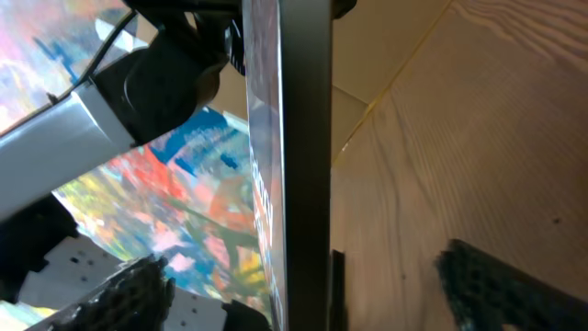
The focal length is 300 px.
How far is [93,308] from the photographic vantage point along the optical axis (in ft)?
0.23

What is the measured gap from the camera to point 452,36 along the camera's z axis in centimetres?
51.2

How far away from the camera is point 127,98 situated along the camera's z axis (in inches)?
7.70

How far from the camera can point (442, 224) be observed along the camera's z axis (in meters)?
0.33

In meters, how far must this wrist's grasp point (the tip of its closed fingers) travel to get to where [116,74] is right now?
0.18

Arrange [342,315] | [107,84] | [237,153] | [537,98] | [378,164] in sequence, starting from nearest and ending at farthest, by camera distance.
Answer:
[107,84], [537,98], [342,315], [378,164], [237,153]

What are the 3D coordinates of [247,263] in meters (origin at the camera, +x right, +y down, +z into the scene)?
(-0.173, 0.394, 1.181)

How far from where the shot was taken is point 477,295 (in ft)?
0.26

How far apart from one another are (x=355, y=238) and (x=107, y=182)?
93.8cm

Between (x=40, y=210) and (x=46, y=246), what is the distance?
39 mm

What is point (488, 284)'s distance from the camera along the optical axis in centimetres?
7.5

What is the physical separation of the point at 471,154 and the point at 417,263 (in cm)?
13.8

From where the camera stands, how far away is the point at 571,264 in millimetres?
198

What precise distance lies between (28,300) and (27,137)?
15.6 centimetres

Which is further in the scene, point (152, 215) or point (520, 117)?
point (152, 215)

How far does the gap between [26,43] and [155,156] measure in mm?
440

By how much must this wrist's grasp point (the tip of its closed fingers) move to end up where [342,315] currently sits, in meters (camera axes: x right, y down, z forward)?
(0.074, 0.183, 0.331)

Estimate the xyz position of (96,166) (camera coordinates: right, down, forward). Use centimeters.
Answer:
(-14.8, 0.2, 22.4)

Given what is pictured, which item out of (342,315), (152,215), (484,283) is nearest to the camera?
(484,283)

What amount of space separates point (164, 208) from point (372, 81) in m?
0.83

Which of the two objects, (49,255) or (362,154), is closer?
(49,255)

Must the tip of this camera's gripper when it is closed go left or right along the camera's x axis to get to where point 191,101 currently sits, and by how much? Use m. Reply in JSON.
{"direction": "left", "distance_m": 0.068}

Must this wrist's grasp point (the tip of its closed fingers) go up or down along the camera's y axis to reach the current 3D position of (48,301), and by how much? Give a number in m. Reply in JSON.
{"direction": "down", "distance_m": 0.091}

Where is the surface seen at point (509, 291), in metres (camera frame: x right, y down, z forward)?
(0.050, 0.029, 0.068)

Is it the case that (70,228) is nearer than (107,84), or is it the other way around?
(107,84)

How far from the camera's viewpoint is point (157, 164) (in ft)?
3.18

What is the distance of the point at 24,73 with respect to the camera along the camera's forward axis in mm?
847
